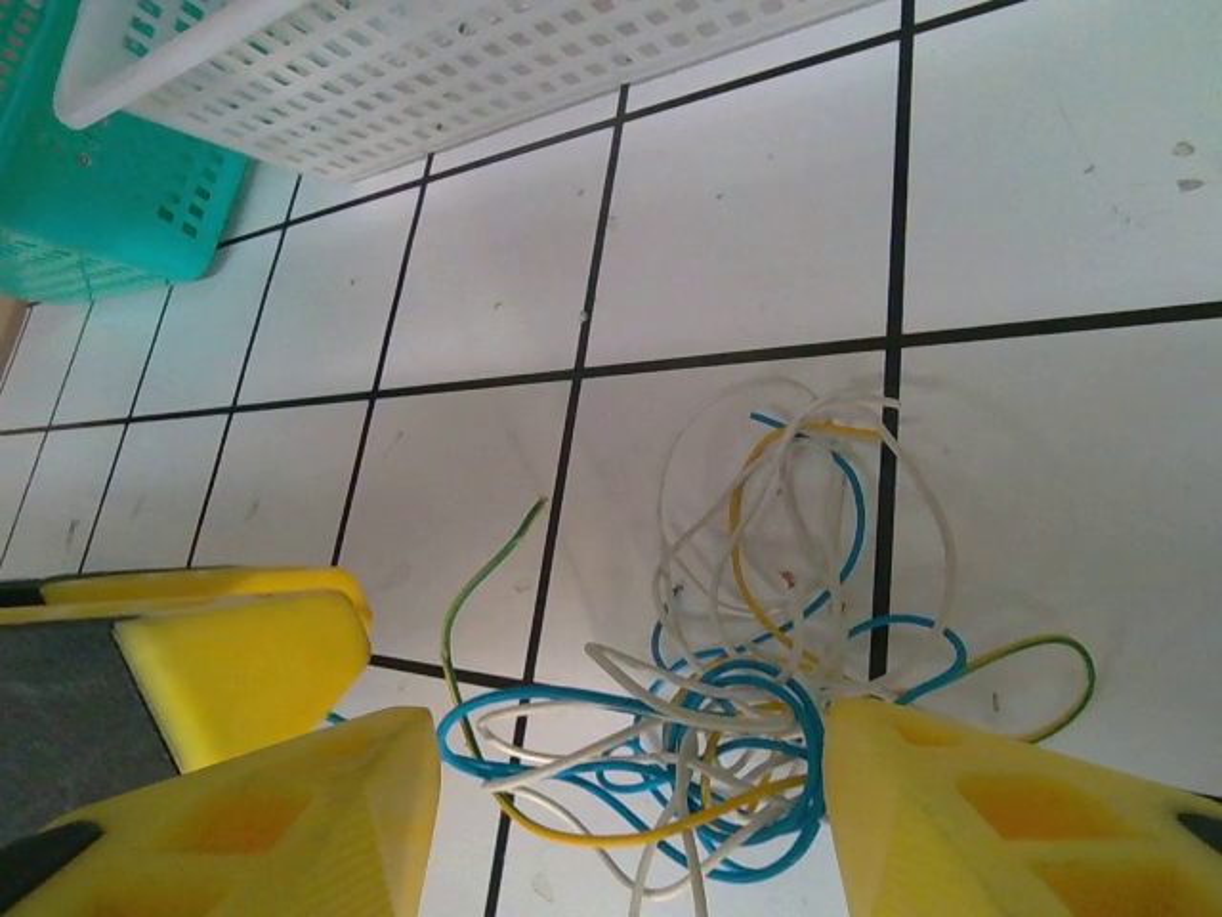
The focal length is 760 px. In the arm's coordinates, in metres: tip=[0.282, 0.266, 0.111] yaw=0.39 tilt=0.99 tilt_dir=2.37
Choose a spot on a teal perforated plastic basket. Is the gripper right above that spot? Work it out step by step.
Teal perforated plastic basket: at (117, 205)
Going straight down, the gripper lands at: (855, 762)
Error right in the picture ~ -0.282 m
Error up in the picture ~ 0.245 m
Picture right, in the arm's axes = (cos(yaw), sin(yaw)) = (cos(0.39), sin(0.39)) = (0.925, 0.380)
Picture up, in the arm's axes = (-sin(yaw), cos(yaw)) = (-0.380, 0.925)
Move = error right * picture right + error up * picture up = -0.282 * (0.925, 0.380) + 0.245 * (-0.380, 0.925) = (-0.354, 0.119) m
Target = tip + move = (0.282, 0.266) + (-0.354, 0.119) = (-0.072, 0.385) m
Length of the move = sqrt((-0.354)**2 + 0.119**2) = 0.373 m
Lined up (within 0.02 m)? 0.373 >= 0.02, so no
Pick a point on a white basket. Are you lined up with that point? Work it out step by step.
White basket: at (346, 90)
Going straight down, the gripper lands at: (855, 762)
Error right in the picture ~ -0.128 m
Error up in the picture ~ 0.223 m
Picture right, in the arm's axes = (cos(yaw), sin(yaw)) = (cos(0.39), sin(0.39)) = (0.925, 0.380)
Picture up, in the arm's axes = (-sin(yaw), cos(yaw)) = (-0.380, 0.925)
Move = error right * picture right + error up * picture up = -0.128 * (0.925, 0.380) + 0.223 * (-0.380, 0.925) = (-0.203, 0.158) m
Target = tip + move = (0.282, 0.266) + (-0.203, 0.158) = (0.079, 0.424) m
Length of the move = sqrt((-0.203)**2 + 0.158**2) = 0.257 m
Lined up (within 0.02 m)? 0.257 >= 0.02, so no
